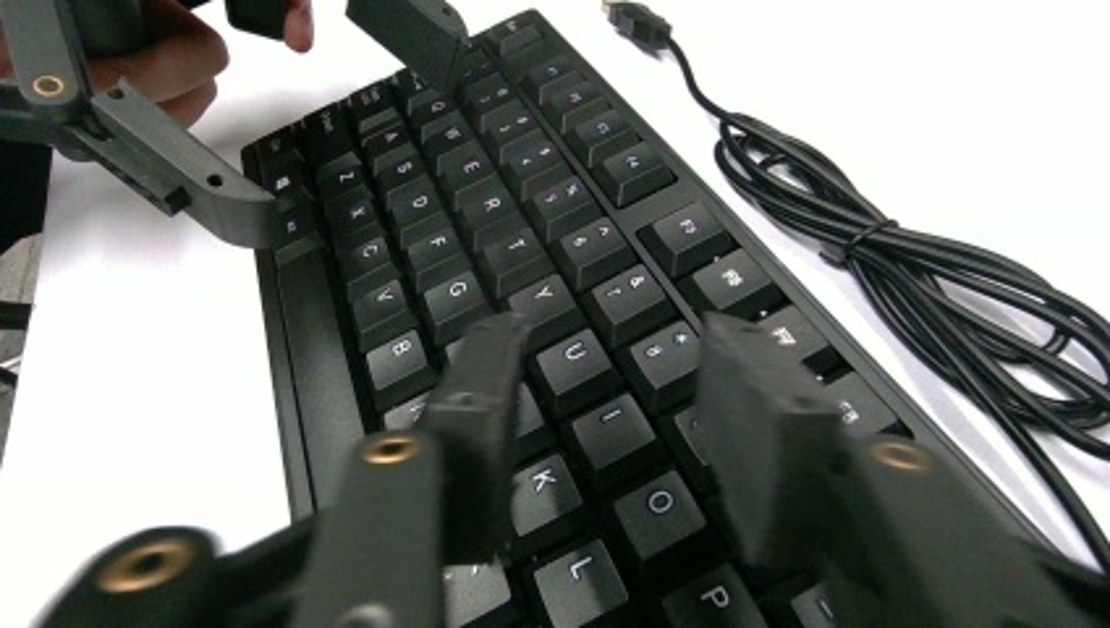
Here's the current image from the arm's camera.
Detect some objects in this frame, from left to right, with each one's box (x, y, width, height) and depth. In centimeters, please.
black keyboard: [243, 13, 788, 615], 17.0 cm
black USB cable: [605, 3, 505, 570], 11.8 cm

